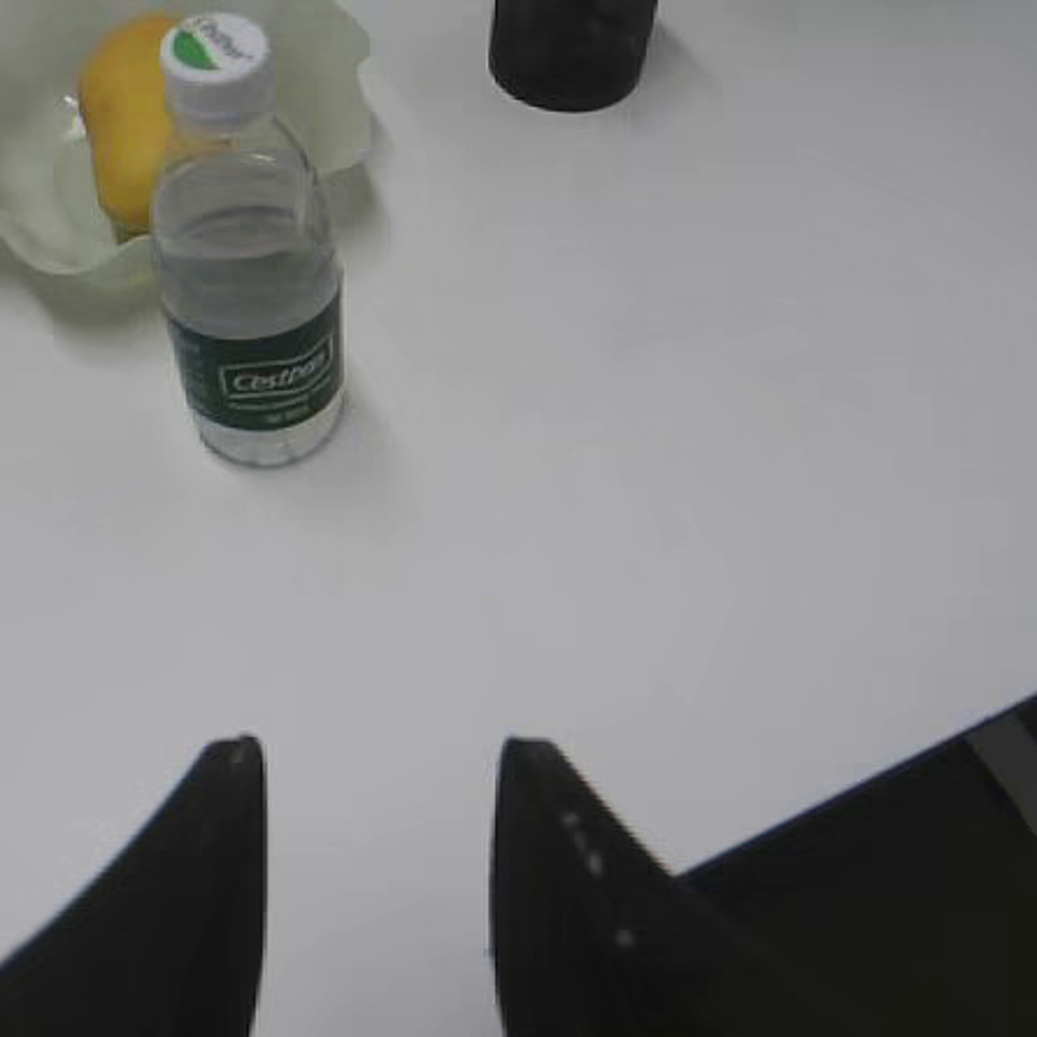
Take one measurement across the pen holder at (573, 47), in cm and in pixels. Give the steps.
Real size ≈ 7.5 cm
Edge pixels: (489, 56), (645, 56)
Size in pixels = 645 - 489 = 156 px
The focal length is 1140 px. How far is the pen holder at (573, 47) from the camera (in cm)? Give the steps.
Distance = focal length · real size / size in pixels = 1140 · 7.5 / 156 = 54.8 cm
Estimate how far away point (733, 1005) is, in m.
0.072
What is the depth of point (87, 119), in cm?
51.2
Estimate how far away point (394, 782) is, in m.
0.378
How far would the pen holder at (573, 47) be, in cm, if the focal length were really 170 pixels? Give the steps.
Distance = focal length · real size / size in pixels = 170 · 7.5 / 156 = 8.2 cm
